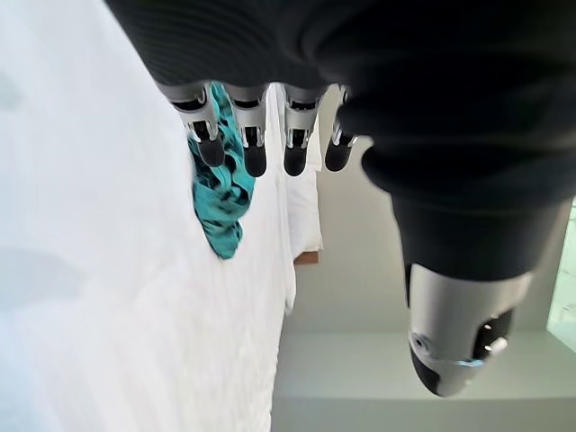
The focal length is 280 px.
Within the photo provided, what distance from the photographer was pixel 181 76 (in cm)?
8.4

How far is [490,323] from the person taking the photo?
2.93 inches

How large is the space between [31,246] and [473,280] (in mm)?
245

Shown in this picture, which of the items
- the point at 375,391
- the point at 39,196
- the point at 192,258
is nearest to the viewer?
the point at 39,196

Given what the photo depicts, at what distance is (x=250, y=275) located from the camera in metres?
0.75

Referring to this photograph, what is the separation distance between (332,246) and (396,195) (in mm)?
1428

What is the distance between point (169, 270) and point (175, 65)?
318 millimetres

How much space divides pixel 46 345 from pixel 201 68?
21.8 cm

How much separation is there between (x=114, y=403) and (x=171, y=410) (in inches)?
4.50

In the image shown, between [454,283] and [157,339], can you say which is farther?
[157,339]

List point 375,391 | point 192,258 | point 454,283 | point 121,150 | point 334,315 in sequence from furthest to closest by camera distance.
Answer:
point 334,315, point 375,391, point 192,258, point 121,150, point 454,283

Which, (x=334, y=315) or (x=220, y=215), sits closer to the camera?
(x=220, y=215)

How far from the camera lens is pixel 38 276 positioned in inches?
7.41

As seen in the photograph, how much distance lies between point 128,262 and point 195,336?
193 millimetres

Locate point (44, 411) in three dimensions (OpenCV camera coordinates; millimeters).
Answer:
(-167, 120, 186)

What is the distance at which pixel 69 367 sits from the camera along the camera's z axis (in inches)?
8.19

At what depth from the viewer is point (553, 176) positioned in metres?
0.05

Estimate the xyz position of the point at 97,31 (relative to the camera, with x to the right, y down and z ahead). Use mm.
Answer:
(-171, -175, 244)

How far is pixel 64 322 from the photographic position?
0.675 feet

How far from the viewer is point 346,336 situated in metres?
1.50

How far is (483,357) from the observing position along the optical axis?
0.08 metres

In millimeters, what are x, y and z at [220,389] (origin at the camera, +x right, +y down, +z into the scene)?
(-135, 285, 513)

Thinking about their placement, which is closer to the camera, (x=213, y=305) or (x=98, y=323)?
(x=98, y=323)
